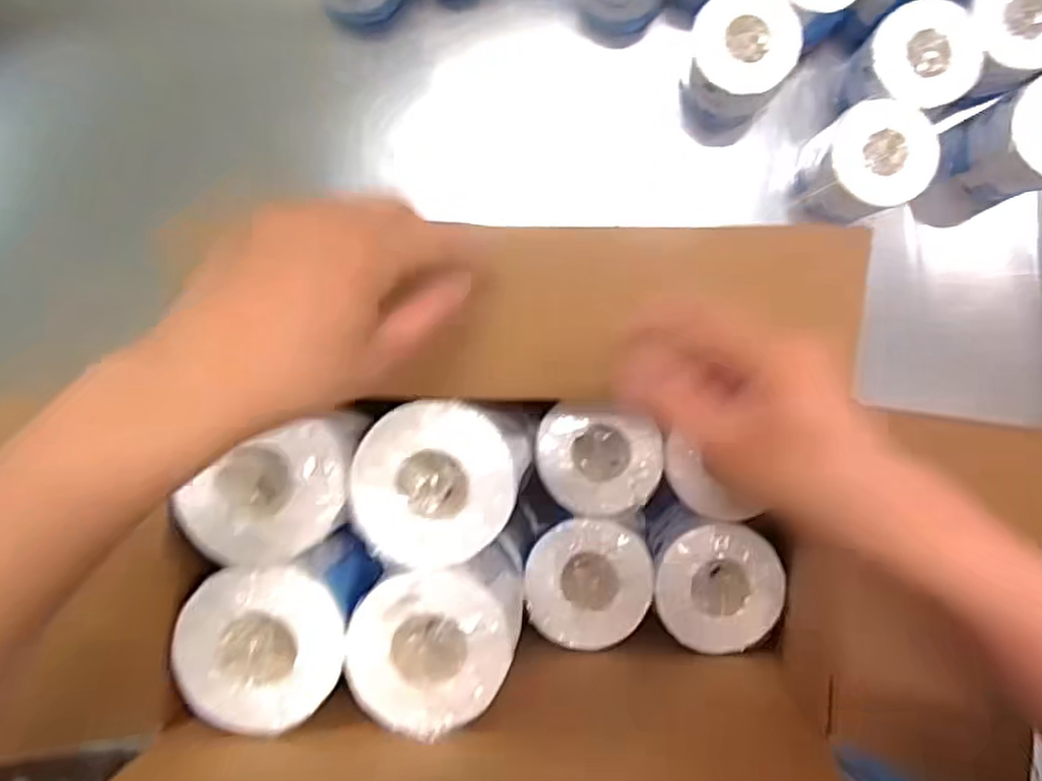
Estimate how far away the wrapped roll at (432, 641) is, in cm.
43.7
